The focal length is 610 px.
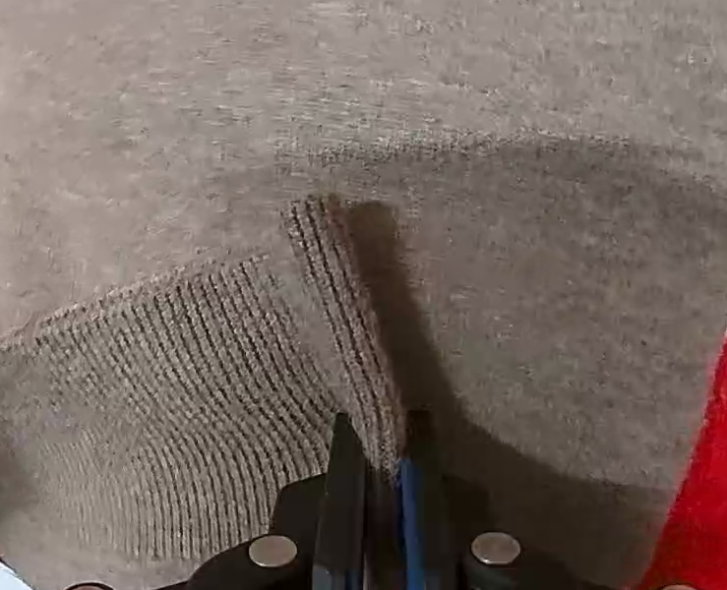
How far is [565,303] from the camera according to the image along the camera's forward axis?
0.376ft

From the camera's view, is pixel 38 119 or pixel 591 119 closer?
pixel 591 119

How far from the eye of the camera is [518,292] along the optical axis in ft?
0.384

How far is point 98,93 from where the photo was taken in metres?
0.153

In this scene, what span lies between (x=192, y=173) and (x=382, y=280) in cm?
5.5

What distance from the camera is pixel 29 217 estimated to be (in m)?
0.169

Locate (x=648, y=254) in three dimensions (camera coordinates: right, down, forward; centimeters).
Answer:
(5.5, -0.7, 10.8)

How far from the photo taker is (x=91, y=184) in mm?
156

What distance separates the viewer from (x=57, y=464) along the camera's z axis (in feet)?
0.514

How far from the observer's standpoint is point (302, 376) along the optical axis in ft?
0.412

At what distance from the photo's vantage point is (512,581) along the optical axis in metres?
0.075

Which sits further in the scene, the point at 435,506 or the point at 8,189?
the point at 8,189

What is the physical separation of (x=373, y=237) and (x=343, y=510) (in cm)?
5.7

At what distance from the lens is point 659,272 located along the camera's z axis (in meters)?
0.107

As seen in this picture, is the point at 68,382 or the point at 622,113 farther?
the point at 68,382

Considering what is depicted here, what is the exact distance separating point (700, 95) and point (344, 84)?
7.3cm

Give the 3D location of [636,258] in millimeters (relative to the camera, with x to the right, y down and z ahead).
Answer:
(52, -7, 109)

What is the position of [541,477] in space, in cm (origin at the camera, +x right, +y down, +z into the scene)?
(3.7, 3.9, 12.0)

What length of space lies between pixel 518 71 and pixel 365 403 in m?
0.071

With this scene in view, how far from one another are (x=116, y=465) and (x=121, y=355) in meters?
0.034

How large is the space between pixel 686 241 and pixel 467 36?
0.194 feet
